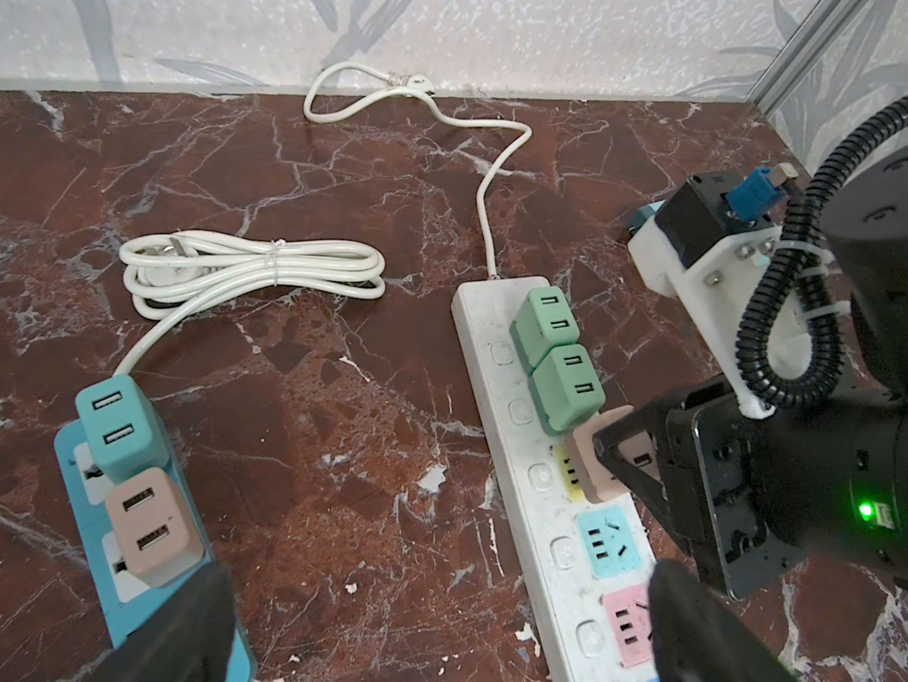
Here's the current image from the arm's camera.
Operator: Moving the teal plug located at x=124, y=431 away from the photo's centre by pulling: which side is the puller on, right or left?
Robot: Left
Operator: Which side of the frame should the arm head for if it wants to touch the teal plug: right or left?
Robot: Left
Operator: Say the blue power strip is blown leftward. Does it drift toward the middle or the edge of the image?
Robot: The edge
